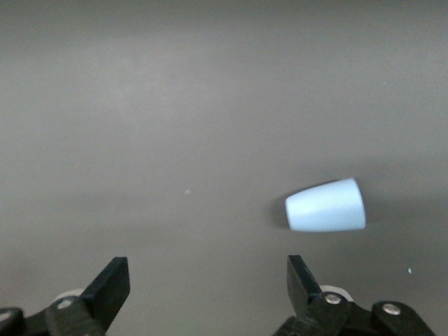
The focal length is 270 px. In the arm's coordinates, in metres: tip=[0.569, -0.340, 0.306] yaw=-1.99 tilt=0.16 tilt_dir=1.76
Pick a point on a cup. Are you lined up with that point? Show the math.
Cup: at (326, 206)
Where the gripper would land: (243, 175)
Offset right in the image: about 0.129 m
Offset up in the image: about -0.036 m
Image right, in the arm's axes = (cos(yaw), sin(yaw)) = (cos(-1.99), sin(-1.99)) = (-0.407, -0.913)
Image up, in the arm's axes = (-sin(yaw), cos(yaw)) = (0.913, -0.407)
Move = offset right * image right + offset up * image up = 0.129 * (-0.407, -0.913) + (-0.036) * (0.913, -0.407) = (-0.085, -0.103) m
Target = tip + move = (0.569, -0.340) + (-0.085, -0.103) = (0.484, -0.443) m
Distance to move = sqrt((-0.085)^2 + (-0.103)^2) = 0.134 m
Lined up (within 0.02 m)? 0.134 >= 0.02, so no
